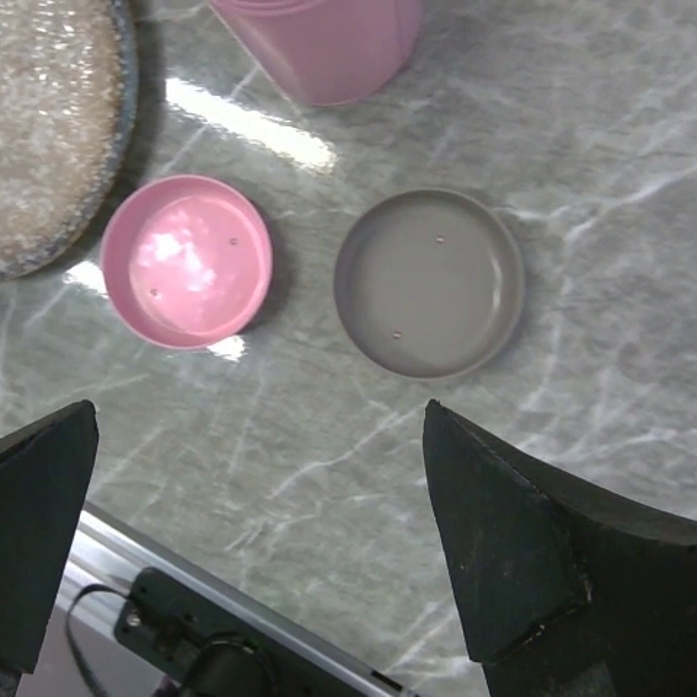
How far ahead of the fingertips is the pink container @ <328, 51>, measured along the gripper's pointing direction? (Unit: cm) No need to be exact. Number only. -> 20
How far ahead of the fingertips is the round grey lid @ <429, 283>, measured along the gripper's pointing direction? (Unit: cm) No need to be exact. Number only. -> 18
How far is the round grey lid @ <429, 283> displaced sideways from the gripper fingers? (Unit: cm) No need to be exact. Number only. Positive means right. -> 10
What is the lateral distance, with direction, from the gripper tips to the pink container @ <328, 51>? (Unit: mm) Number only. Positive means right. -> 29
